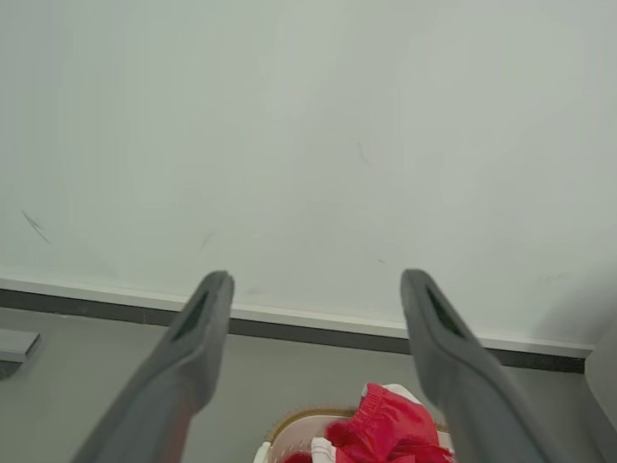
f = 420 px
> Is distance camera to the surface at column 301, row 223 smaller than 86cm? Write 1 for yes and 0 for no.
1
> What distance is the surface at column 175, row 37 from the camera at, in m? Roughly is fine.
about 0.51m
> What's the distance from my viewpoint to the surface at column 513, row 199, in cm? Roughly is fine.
about 62cm
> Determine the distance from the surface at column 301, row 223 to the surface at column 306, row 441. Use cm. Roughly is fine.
about 31cm
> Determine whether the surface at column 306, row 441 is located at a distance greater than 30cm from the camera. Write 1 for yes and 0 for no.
1
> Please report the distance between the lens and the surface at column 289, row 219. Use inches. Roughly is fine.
about 25in
